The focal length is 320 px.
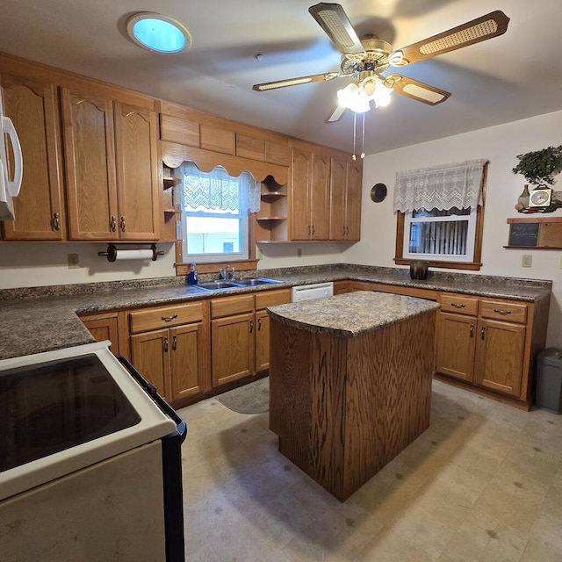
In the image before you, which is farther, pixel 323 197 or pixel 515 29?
pixel 323 197

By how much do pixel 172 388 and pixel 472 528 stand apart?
2008 mm

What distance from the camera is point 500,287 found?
298 cm

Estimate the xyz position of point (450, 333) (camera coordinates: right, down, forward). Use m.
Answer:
(1.56, 0.48, 2.98)

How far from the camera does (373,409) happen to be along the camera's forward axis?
5.80 feet

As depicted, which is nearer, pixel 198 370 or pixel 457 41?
pixel 457 41

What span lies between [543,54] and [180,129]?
2433 millimetres

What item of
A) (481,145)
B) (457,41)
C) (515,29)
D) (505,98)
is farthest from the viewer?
(481,145)

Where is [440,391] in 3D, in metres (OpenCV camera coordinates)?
(1.42, 0.98, 2.89)

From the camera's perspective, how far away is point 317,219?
3.79 meters

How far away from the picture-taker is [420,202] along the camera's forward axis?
12.1 ft

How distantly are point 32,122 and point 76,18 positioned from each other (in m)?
0.74

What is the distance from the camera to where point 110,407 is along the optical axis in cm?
86

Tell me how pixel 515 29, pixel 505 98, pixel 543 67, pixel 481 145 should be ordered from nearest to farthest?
pixel 515 29 → pixel 543 67 → pixel 505 98 → pixel 481 145

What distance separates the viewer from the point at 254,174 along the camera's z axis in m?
3.16

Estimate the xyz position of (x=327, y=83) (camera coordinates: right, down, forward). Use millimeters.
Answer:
(310, -1324, 2182)

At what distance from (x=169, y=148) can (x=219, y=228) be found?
0.97 metres

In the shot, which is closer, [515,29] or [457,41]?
[457,41]

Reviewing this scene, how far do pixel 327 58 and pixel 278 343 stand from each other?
1.71 m

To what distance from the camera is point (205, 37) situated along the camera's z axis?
1.72m

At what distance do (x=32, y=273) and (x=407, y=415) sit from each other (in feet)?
8.99

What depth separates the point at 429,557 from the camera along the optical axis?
1.39 meters

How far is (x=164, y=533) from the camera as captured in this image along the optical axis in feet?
2.65
